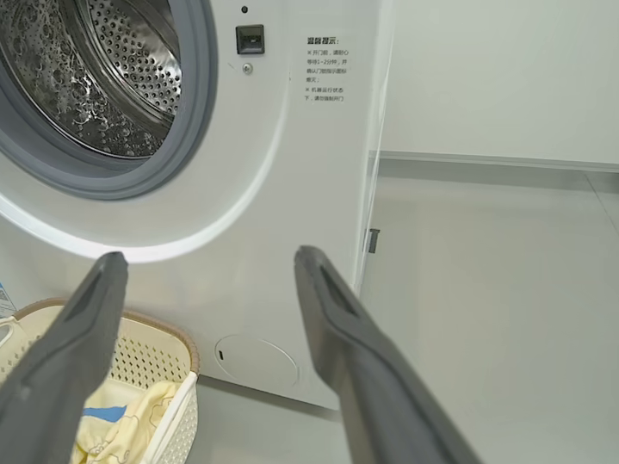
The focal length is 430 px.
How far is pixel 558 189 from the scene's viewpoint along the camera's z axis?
3.383 feet

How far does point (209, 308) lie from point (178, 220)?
0.375 feet

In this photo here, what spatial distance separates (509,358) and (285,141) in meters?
0.501

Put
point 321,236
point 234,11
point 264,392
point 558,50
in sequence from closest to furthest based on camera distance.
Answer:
point 234,11, point 321,236, point 264,392, point 558,50

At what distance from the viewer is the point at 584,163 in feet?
3.213

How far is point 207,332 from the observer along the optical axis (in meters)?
0.520

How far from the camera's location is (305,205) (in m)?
0.380

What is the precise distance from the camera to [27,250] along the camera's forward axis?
1.664ft

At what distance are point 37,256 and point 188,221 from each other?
0.243m

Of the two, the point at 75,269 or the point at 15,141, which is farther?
the point at 75,269

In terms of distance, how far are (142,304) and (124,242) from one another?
0.283ft

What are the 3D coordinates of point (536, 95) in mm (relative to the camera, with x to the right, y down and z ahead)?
(428, -265, 908)

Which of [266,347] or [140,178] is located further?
[266,347]

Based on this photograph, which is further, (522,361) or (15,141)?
(522,361)

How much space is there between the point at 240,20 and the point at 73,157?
10.64 inches

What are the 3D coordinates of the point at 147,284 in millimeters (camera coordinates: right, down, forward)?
(-192, 64, 489)

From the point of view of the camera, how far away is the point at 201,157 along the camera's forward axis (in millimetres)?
391

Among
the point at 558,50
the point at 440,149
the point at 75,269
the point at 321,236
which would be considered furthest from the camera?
the point at 440,149

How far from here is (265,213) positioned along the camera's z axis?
39.3 centimetres

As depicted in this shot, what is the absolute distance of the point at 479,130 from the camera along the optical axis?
0.960 meters

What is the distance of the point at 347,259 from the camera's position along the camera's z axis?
40.6 centimetres

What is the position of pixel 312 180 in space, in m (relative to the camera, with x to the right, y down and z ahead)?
(0.002, -0.043, 0.363)

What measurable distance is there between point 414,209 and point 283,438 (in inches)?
22.72
